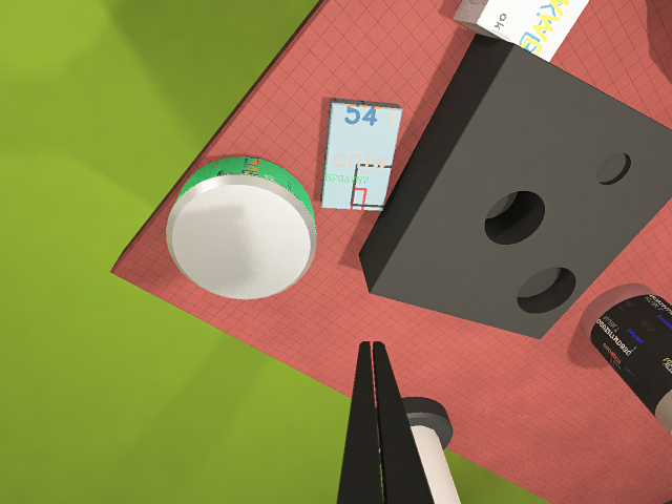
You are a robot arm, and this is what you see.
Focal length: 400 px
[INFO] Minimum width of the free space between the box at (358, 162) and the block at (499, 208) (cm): 0.4
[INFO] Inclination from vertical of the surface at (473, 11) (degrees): 0
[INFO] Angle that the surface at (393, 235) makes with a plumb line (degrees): 0
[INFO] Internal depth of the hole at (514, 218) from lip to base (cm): 3.2
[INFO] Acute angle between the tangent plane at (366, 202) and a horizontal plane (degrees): 0
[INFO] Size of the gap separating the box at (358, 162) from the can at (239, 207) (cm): 0.5
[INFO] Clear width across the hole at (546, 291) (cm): 3.9
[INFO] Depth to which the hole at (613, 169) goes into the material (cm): 0.4
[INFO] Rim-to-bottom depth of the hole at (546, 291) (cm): 1.7
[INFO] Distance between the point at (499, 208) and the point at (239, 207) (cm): 16.4
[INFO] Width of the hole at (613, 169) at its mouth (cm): 1.9
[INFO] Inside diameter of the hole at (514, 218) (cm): 3.5
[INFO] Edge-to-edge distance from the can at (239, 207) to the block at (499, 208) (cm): 3.8
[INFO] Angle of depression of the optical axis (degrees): 56
